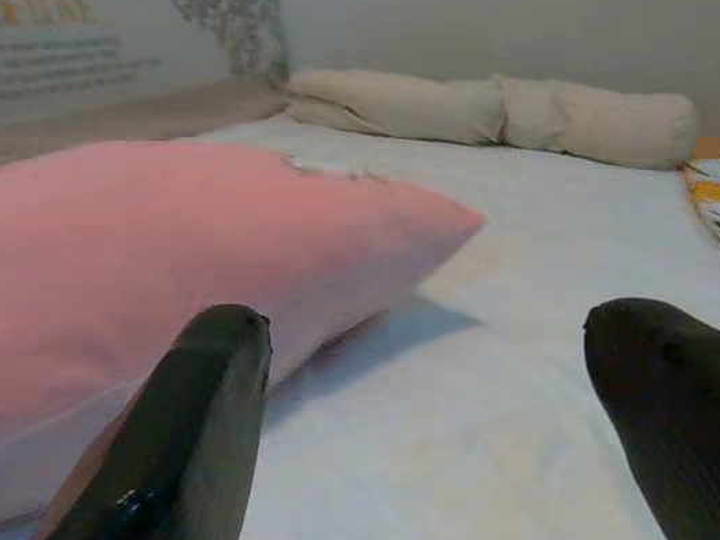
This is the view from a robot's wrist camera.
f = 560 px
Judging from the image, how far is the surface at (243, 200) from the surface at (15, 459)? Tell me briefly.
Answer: ~17.3cm
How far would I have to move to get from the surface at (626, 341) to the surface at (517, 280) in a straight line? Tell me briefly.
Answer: Best guess: 47.6cm.
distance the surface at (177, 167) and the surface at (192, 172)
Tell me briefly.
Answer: roughly 1.1cm
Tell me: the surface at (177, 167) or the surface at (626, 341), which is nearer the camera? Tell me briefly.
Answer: It looks like the surface at (626, 341) is nearer.
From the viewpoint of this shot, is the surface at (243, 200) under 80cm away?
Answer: Yes
